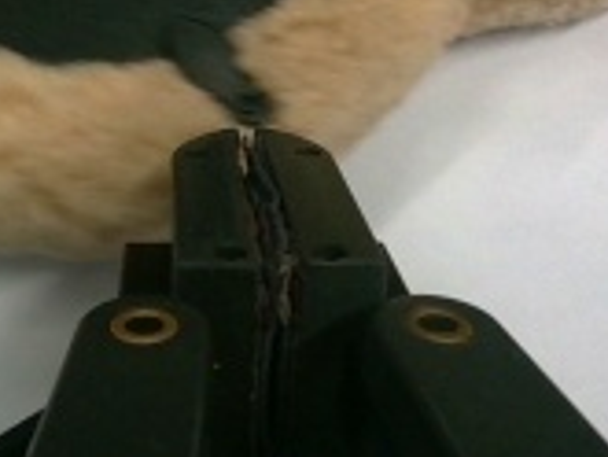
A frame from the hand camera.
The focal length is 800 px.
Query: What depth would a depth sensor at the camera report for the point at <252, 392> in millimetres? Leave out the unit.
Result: 80
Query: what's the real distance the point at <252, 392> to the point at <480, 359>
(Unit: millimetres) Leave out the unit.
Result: 23
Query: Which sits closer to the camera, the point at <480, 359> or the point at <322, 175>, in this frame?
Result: point at <480, 359>
